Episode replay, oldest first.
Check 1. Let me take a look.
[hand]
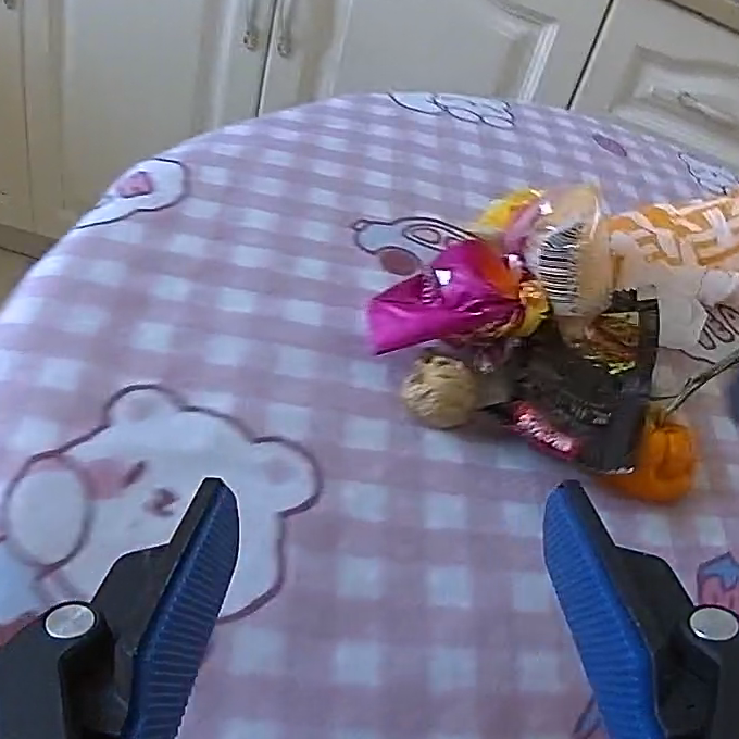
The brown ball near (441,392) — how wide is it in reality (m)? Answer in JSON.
{"value_m": 0.023}
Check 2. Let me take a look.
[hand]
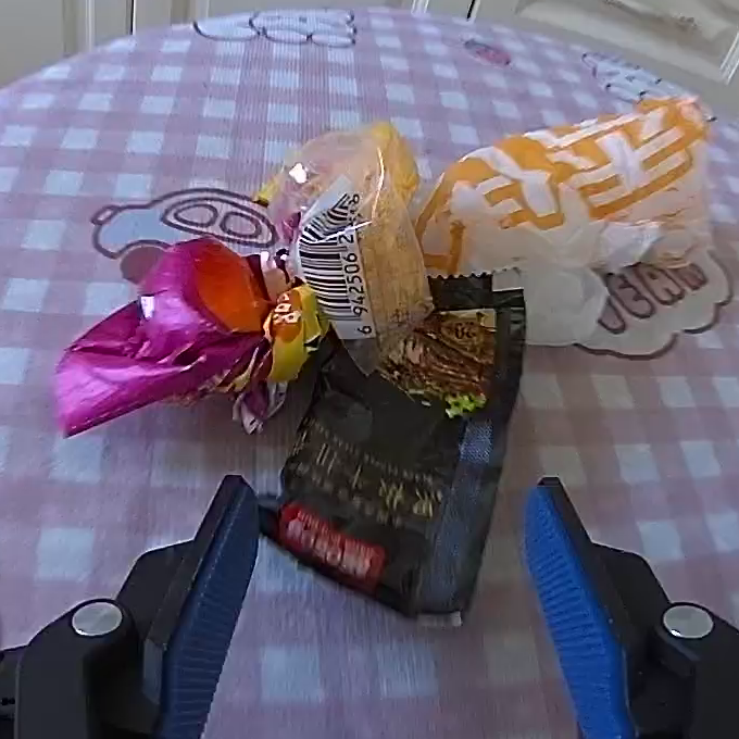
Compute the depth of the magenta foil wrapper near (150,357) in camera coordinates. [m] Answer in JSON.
{"value_m": 0.138}
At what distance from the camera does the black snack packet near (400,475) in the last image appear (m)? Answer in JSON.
{"value_m": 0.143}
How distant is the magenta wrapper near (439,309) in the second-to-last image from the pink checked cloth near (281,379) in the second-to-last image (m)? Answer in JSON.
{"value_m": 0.056}
